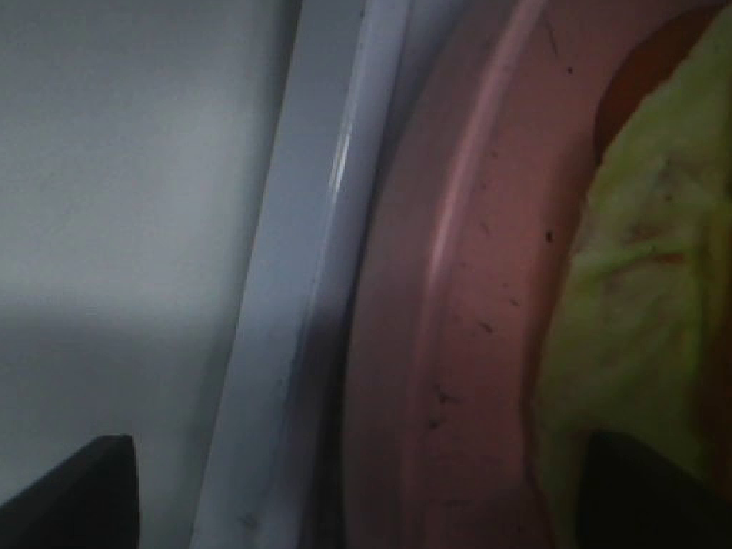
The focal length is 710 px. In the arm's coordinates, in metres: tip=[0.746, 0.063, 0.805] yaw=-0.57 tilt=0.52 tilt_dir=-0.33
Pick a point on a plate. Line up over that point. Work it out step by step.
Plate: pixel (455, 358)
Where the gripper would land: (357, 485)
Gap right in the picture: about 0.012 m
Gap up in the picture: about 0.023 m
Picture right, in the arm's axes = (cos(yaw), sin(yaw)) = (cos(-0.57), sin(-0.57)) = (0.842, -0.540)
Picture up, in the arm's axes = (-sin(yaw), cos(yaw)) = (0.540, 0.842)
Move = gap right * picture right + gap up * picture up = 0.012 * (0.842, -0.540) + 0.023 * (0.540, 0.842) = (0.023, 0.013) m
New position = tip + move = (0.746, 0.063) + (0.023, 0.013) = (0.769, 0.076) m
Length of the move = sqrt(0.023^2 + 0.013^2) = 0.026 m
Already lined up (within 0.02 m)? 0.026 >= 0.02, so no
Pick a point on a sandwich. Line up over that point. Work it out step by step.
Sandwich: pixel (654, 273)
Where the gripper would land: (357, 485)
Gap right in the picture: about 0.042 m
Gap up in the picture: about 0.036 m
Picture right, in the arm's axes = (cos(yaw), sin(yaw)) = (cos(-0.57), sin(-0.57)) = (0.842, -0.540)
Picture up, in the arm's axes = (-sin(yaw), cos(yaw)) = (0.540, 0.842)
Move = gap right * picture right + gap up * picture up = 0.042 * (0.842, -0.540) + 0.036 * (0.540, 0.842) = (0.055, 0.008) m
New position = tip + move = (0.746, 0.063) + (0.055, 0.008) = (0.801, 0.071) m
Length of the move = sqrt(0.055^2 + 0.008^2) = 0.056 m
Already lined up (within 0.02 m)? 0.056 >= 0.02, so no
